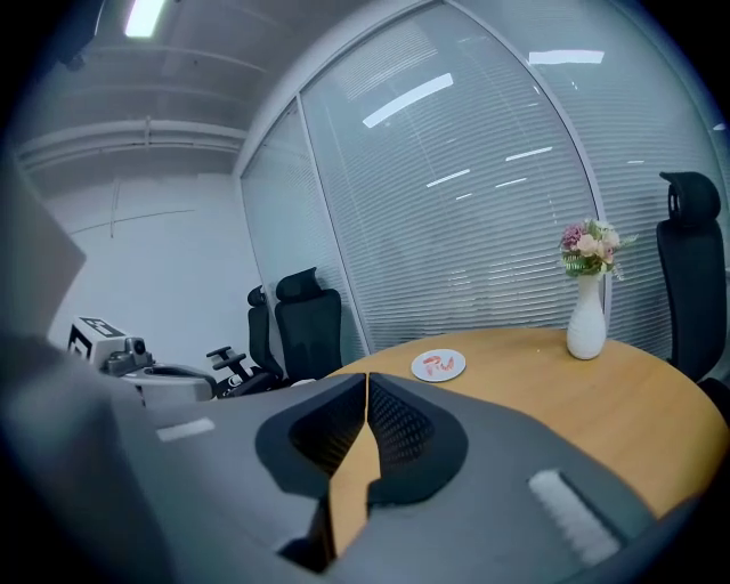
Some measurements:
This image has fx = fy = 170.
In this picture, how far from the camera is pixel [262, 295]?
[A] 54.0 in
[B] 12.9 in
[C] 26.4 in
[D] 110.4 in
A
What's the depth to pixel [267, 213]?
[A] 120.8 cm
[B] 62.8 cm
A
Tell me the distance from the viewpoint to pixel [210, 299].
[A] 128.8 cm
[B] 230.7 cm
A
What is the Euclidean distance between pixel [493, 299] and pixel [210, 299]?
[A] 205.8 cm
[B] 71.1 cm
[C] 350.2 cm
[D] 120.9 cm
A
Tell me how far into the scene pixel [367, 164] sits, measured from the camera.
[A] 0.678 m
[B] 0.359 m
A
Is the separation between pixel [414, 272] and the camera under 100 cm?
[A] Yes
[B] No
A
